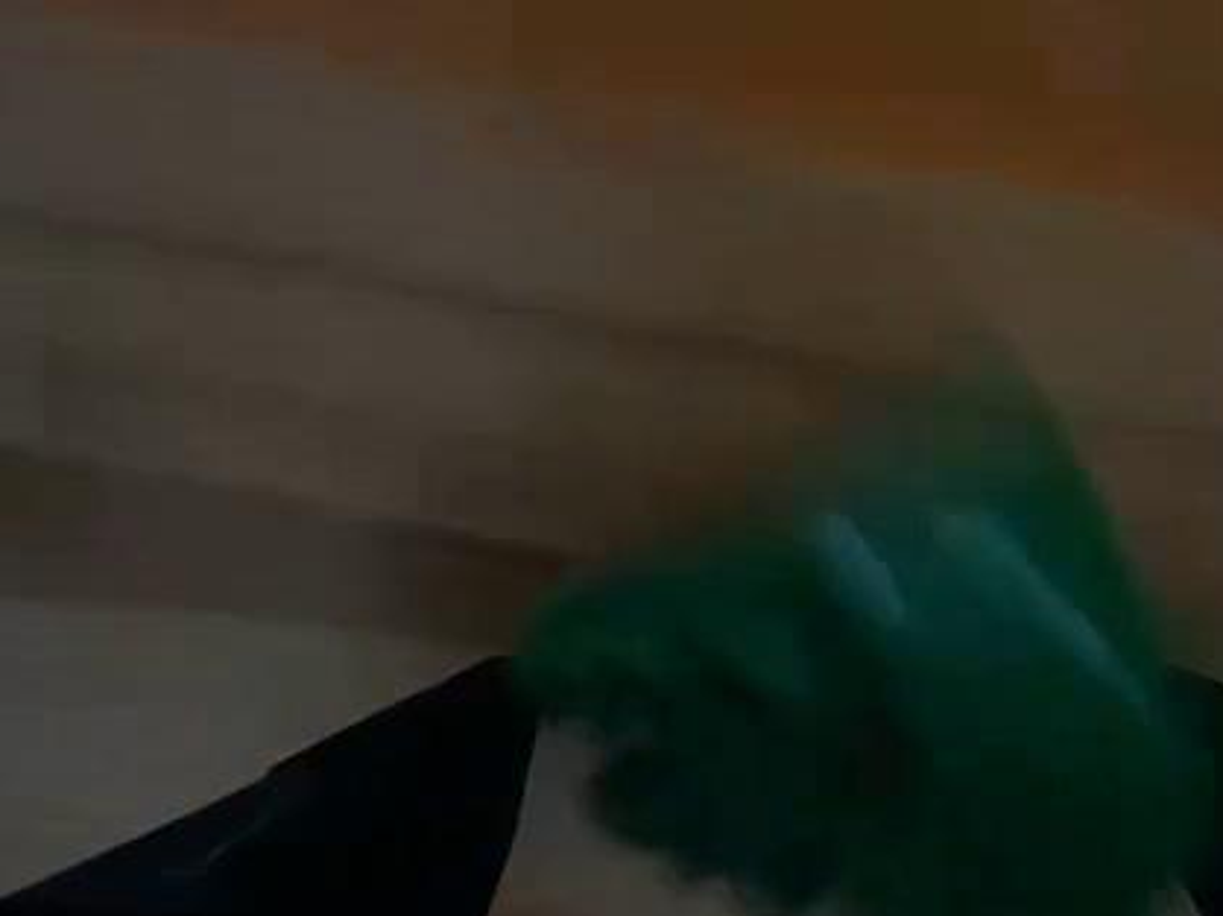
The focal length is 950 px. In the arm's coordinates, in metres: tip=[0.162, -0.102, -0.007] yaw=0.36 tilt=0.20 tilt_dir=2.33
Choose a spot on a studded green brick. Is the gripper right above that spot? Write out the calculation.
Studded green brick: at (879, 718)
Where the gripper would land: (848, 693)
Gap right in the image ≈ 0.003 m
Gap up in the image ≈ 0.002 m
Image right, in the arm's axes = (cos(yaw), sin(yaw)) = (cos(0.36), sin(0.36)) = (0.936, 0.352)
Image up, in the arm's axes = (-sin(yaw), cos(yaw)) = (-0.352, 0.936)
Move = gap right * image right + gap up * image up = 0.003 * (0.936, 0.352) + 0.002 * (-0.352, 0.936) = (0.002, 0.003) m
New position = tip + move = (0.162, -0.102) + (0.002, 0.003) = (0.164, -0.099) m
Distance to move = sqrt(0.002^2 + 0.003^2) = 0.004 m
Lined up (within 0.02 m)? 0.004 < 0.02, so yes
